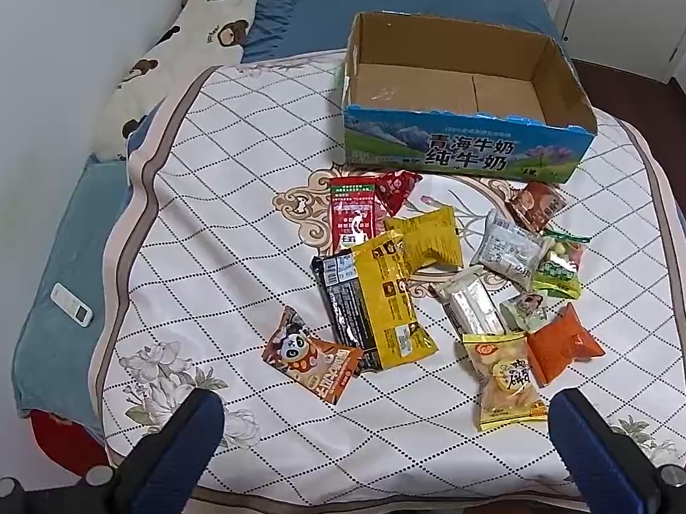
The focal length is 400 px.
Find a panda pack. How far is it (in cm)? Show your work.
Position in the image: (310, 363)
Endpoints: (273, 335), (349, 379)
Apparent span = sqrt((349 - 273)**2 + (379 - 335)**2) = 88 px
True span ~ 9.7 cm
Depth = focal length * true span / apparent span = 400 * 9.7 / 88 = 44.1 cm
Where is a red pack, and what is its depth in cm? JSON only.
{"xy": [353, 218], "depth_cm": 46.6}
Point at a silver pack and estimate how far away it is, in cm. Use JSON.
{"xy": [472, 305], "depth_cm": 43.3}
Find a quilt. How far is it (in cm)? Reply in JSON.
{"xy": [225, 198], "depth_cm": 46.2}
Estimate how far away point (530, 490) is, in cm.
36.6
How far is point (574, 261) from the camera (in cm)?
45.3
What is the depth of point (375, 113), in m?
0.41
